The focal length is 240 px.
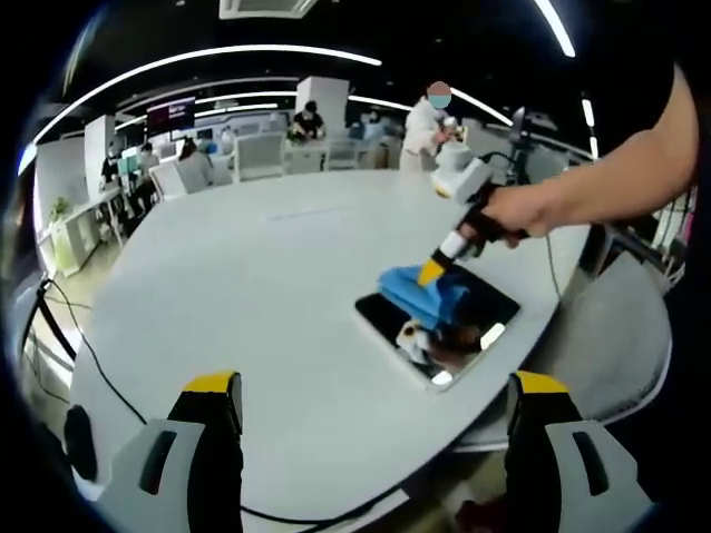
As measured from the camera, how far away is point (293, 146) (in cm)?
288.1

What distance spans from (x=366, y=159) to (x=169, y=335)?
139.63 inches

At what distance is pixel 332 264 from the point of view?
40.8 centimetres

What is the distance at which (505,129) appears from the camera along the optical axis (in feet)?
12.76

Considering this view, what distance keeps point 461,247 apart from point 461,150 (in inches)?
4.88

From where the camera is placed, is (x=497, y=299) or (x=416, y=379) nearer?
(x=416, y=379)

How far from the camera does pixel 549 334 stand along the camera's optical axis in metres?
0.27

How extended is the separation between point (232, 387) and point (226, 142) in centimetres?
462.4

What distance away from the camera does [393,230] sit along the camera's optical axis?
55.2 cm

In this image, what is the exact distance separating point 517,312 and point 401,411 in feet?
0.83

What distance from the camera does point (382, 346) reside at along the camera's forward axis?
0.849 feet

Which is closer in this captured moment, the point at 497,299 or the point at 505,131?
the point at 497,299

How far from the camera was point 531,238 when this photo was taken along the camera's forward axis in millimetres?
604

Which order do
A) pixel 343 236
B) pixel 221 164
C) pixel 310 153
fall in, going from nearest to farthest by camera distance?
pixel 343 236
pixel 221 164
pixel 310 153

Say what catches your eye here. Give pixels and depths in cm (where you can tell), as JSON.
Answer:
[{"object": "blue cleaning cloth", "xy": [424, 290], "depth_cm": 31.1}, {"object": "mirror", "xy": [484, 313]}, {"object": "white table", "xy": [278, 288], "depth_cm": 34.3}]

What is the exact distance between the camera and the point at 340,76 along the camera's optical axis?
11.832ft

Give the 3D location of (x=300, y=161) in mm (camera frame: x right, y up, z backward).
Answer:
(-736, 1373, -2847)

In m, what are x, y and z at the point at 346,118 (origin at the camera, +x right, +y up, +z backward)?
(-0.213, 2.811, -3.871)
